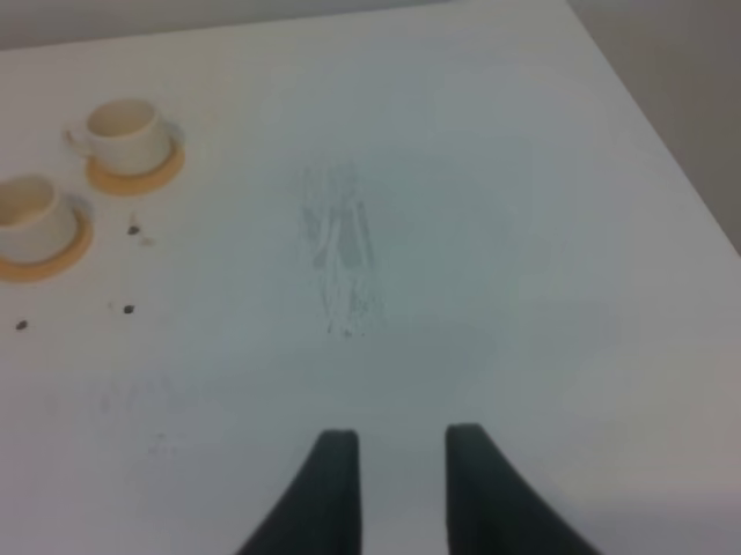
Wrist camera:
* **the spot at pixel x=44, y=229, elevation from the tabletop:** 3.4cm.
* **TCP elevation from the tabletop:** 23.3cm.
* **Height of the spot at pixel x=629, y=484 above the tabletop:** 0.0cm.
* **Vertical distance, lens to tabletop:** 34.3cm.
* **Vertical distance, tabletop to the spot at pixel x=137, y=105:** 4.0cm.
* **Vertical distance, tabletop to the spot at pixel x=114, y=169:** 1.7cm.
